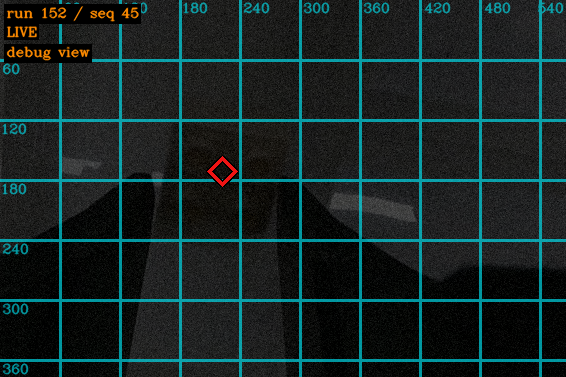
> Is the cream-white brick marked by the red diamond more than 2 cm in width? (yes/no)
yes
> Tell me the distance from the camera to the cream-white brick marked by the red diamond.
About 13.5 cm from the camera.
